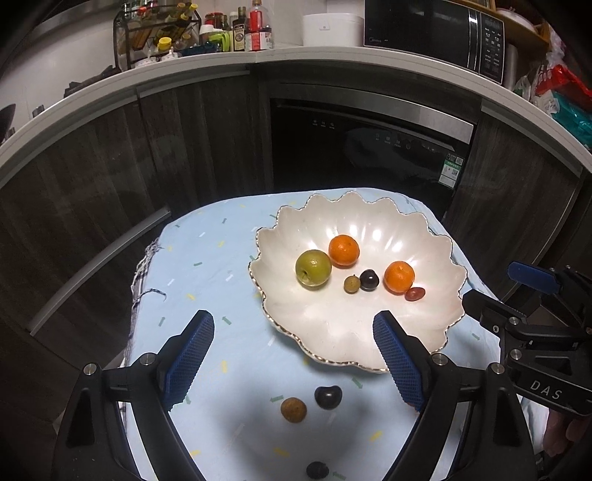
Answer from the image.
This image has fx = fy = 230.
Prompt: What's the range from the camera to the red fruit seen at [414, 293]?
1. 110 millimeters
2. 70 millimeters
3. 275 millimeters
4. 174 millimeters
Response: 3

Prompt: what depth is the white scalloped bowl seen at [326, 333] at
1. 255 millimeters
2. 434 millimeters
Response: 1

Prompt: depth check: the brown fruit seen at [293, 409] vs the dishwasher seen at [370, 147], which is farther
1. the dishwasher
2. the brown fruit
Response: 1

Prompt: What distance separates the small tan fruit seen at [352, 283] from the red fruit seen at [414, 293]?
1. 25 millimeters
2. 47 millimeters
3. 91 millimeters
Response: 3

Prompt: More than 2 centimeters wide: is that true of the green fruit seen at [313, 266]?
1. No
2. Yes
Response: 2

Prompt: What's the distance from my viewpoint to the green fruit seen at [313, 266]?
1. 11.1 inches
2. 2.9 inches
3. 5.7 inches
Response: 1

